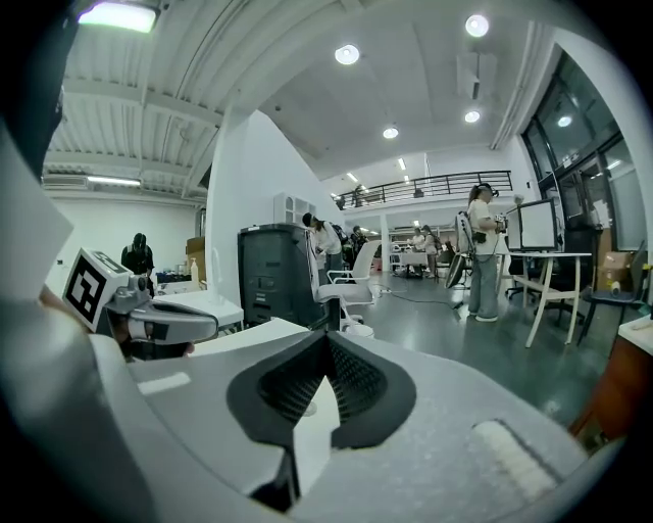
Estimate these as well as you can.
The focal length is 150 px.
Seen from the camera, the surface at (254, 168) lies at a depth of 2.13 m.
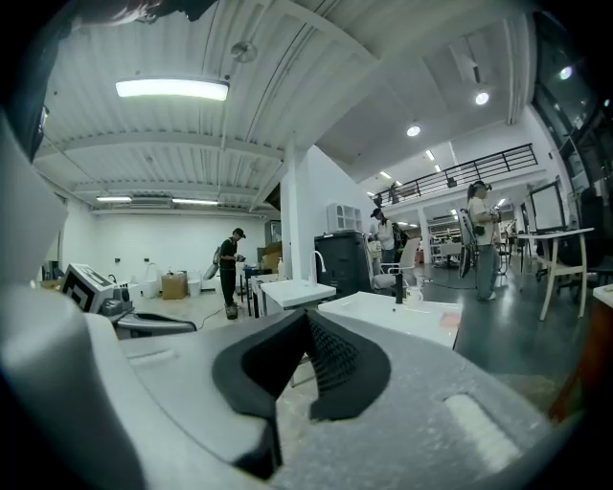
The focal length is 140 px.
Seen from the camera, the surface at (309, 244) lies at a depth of 1.78 m.
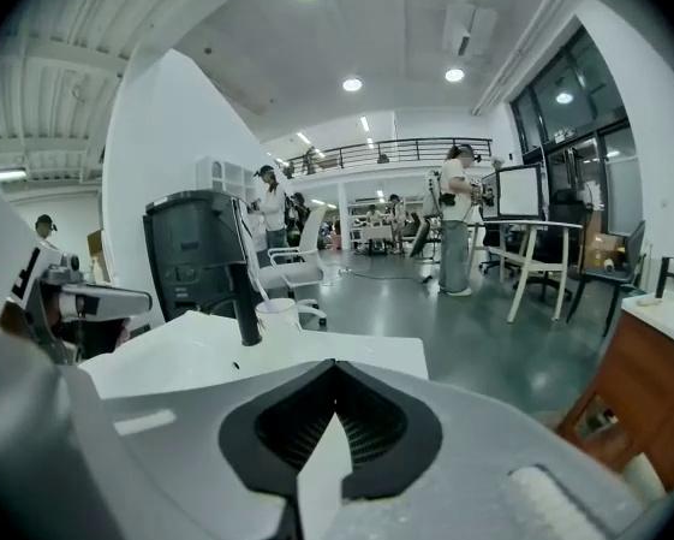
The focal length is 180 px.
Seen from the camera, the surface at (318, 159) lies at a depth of 5.77 m.
